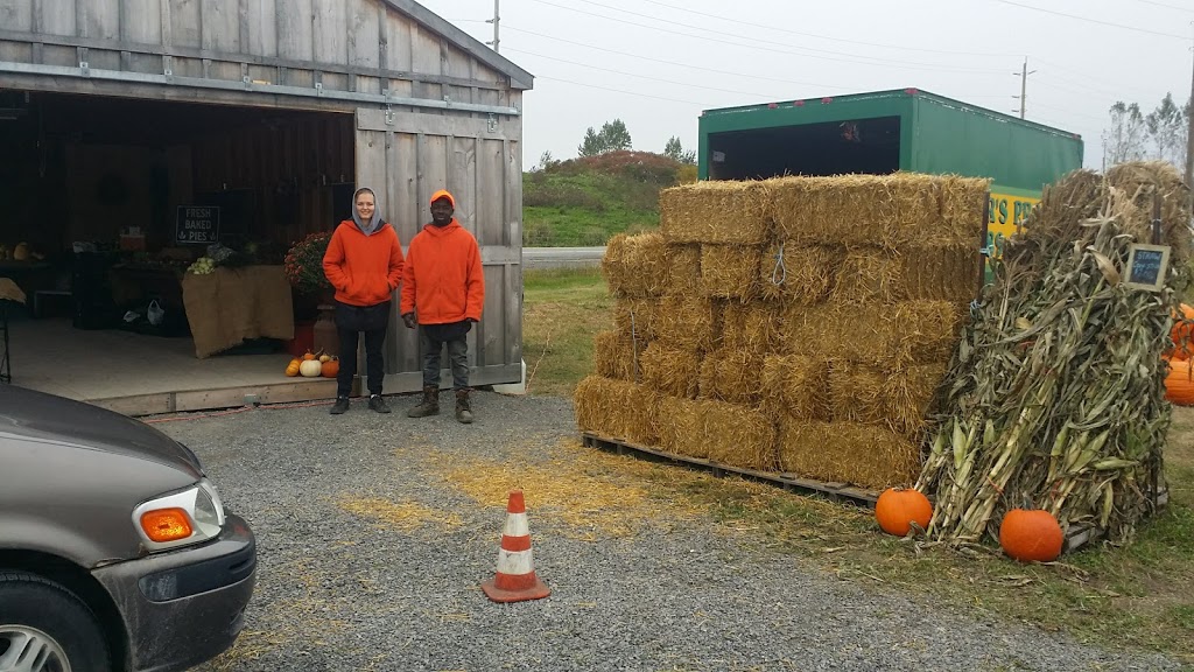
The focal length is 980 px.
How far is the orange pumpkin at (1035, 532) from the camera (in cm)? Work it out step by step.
Edge pixels: (999, 535), (1064, 535)
Real span ≈ 33.4 cm
Span in pixels = 1064 − 999 = 65 px
Distance = focal length × real span / span in pixels = 980 × 33.4 / 65 = 503.6 cm
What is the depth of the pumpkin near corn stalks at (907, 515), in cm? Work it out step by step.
Edge pixels: (874, 510), (933, 510)
Real span ≈ 33.0 cm
Span in pixels = 933 − 874 = 59 px
Distance = focal length × real span / span in pixels = 980 × 33.0 / 59 = 548.1 cm
